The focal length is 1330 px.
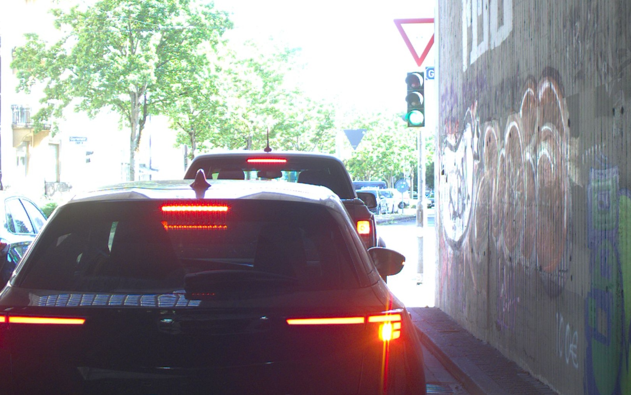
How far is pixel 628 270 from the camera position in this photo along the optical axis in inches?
290

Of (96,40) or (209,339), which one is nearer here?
(209,339)

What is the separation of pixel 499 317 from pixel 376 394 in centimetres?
739

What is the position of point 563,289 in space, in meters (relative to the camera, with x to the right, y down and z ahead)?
(1.69, 0.62, 9.08)

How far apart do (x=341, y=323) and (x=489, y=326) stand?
321 inches

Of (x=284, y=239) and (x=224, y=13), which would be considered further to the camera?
(x=224, y=13)

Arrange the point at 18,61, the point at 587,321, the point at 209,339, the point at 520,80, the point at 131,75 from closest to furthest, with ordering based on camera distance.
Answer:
the point at 209,339 → the point at 587,321 → the point at 520,80 → the point at 131,75 → the point at 18,61

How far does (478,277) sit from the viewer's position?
13236 mm

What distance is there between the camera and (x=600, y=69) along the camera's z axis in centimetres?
809

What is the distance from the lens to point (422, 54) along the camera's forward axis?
1967cm

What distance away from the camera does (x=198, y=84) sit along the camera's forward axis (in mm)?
60561

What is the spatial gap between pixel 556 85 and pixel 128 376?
18.1 feet

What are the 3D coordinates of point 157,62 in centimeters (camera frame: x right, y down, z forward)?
(-641, -541, 5398)

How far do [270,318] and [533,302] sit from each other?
238 inches

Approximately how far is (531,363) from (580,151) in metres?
2.40

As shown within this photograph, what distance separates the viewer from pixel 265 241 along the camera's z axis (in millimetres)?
4989

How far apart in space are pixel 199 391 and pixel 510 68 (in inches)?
288

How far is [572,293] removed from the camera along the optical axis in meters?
8.89

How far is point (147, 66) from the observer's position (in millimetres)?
54339

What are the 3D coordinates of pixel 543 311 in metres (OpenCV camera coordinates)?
(1.69, 0.84, 9.87)

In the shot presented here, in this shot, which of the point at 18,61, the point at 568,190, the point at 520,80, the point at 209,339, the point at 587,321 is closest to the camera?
the point at 209,339

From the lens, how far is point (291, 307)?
4601 millimetres

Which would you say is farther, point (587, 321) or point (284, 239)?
point (587, 321)
